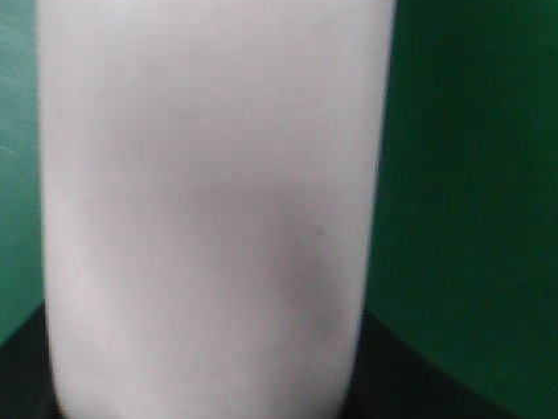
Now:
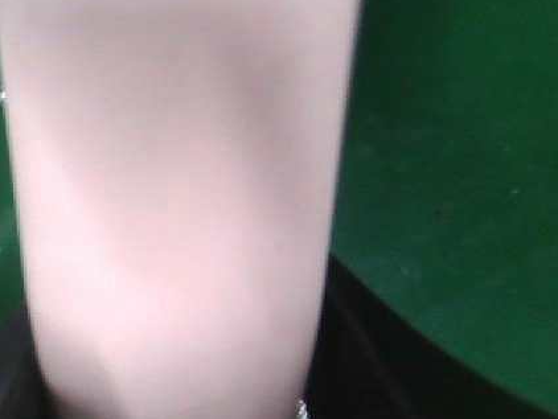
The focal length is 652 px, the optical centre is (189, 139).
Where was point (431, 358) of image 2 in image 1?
on the gripper
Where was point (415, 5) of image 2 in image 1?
[405, 248]
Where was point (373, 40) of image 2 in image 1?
[386, 263]
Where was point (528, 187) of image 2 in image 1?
[470, 340]
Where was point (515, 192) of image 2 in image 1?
[463, 342]
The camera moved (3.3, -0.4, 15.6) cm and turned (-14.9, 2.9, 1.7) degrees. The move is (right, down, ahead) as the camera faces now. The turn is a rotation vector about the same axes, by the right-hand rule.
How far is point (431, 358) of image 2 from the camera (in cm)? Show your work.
Same point in image 1: it moves with the camera, so can't triangulate
Depth ≈ 8.1 cm
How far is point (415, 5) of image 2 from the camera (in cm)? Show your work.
Same point in image 1: (405, 248)
Lens distortion: small
Corrected for the turn = (405, 248) rotated by (14.9, -2.9, -1.7) degrees = (368, 71)
Parallax in y = 71 - 5 = 66 px
Pixels from centre = 71 - 139 = -68 px
Depth = (focal length * move down - pixels from centre * move ahead) / parallax = (652 * (-0.4) - (-68) * 15.6) / 66 = (-260.8 - (-1060.8)) / 66 = 800 / 66 = 12.1 cm
